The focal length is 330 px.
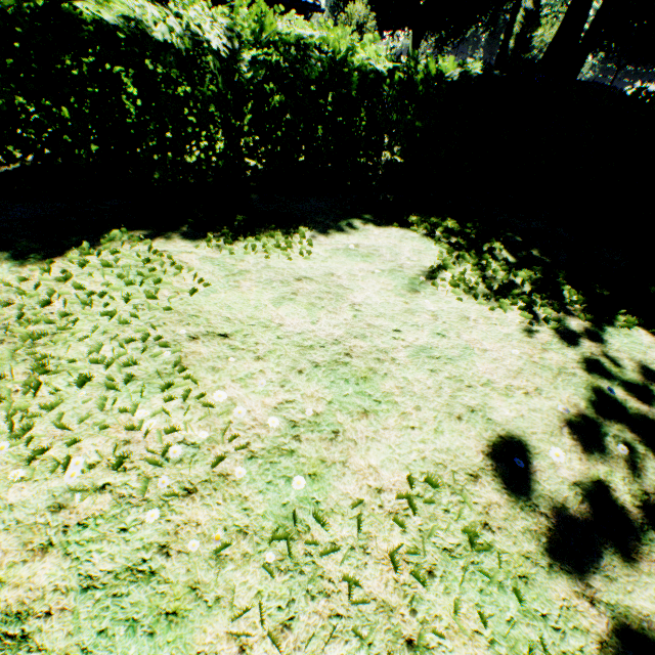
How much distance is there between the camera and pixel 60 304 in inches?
114

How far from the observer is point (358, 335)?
10.0 ft

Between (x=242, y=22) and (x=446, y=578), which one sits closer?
(x=446, y=578)

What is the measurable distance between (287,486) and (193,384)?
984 mm

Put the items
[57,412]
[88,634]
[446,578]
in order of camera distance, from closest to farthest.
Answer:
[88,634] < [446,578] < [57,412]

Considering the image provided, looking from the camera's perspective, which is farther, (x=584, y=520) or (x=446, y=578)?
(x=584, y=520)

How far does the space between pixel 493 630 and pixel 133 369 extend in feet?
8.73

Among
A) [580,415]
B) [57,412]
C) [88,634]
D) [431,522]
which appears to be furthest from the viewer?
[580,415]

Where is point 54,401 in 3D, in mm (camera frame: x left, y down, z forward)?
(1836, 500, 2205)

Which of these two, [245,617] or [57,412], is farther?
[57,412]

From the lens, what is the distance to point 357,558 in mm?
1733

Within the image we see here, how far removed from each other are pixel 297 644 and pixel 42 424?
196 cm

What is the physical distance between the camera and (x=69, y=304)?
292 centimetres

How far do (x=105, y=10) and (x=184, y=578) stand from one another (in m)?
5.77

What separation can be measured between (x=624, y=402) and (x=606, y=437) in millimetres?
587

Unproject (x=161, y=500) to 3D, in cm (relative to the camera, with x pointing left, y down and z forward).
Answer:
(91, 95, 180)

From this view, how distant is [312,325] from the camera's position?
10.0 ft

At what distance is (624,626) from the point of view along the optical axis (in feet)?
5.42

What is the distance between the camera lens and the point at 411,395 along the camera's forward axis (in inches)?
102

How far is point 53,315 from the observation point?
282cm

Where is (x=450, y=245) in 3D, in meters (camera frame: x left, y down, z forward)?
(-1.91, -1.27, 5.07)

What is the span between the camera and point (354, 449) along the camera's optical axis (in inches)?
86.5

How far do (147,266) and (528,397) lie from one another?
3834 mm
